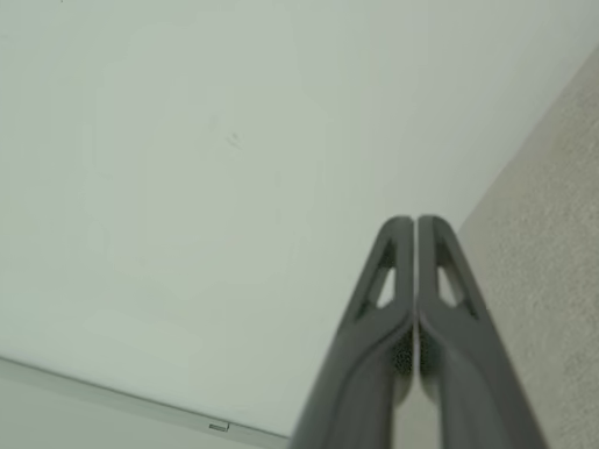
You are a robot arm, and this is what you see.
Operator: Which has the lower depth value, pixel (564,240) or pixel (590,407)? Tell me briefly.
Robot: For pixel (564,240) versus pixel (590,407), closer to the camera is pixel (590,407).
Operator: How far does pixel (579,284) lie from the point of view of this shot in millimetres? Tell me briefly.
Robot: Pixel (579,284) is at a depth of 280 mm.
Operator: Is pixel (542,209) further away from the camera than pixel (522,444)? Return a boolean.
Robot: True
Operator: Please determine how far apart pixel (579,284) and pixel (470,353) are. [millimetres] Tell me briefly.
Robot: The direct distance between pixel (579,284) and pixel (470,353) works out to 243 mm.
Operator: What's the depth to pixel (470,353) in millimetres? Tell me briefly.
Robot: The depth of pixel (470,353) is 72 mm.
